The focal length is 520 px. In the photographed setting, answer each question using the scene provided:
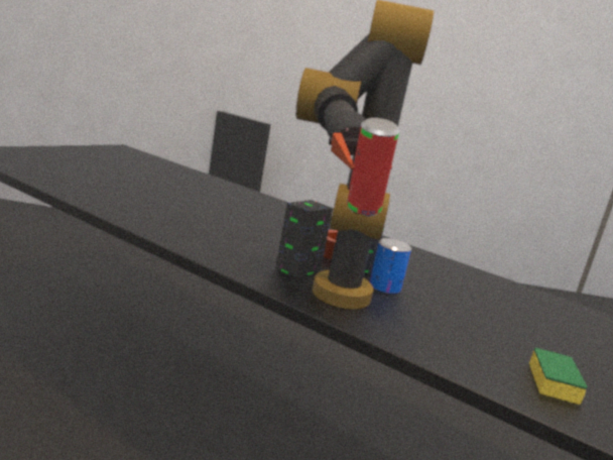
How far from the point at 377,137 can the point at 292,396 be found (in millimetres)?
1441

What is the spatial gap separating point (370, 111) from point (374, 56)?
0.10 metres

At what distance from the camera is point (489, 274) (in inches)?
55.89

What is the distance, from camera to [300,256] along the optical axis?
1134mm

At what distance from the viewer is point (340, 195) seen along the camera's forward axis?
1.00 meters

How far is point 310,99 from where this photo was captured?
91.0 cm

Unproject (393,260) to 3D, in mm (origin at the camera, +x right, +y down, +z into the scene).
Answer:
(192, 67, 1129)

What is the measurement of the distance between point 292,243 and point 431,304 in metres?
0.34

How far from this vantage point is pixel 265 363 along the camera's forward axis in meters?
2.09

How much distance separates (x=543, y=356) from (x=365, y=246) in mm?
383

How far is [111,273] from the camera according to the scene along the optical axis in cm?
261.9

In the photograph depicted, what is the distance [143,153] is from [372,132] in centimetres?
159.1

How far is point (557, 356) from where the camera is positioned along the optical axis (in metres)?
0.93

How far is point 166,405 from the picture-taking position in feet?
5.75

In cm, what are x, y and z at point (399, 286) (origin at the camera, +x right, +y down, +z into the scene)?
(21.1, 12.8, 116.0)

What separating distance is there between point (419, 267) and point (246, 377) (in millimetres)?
927

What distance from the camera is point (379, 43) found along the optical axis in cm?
90.1

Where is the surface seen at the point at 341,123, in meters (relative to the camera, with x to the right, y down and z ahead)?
(0.055, -0.166, 0.804)
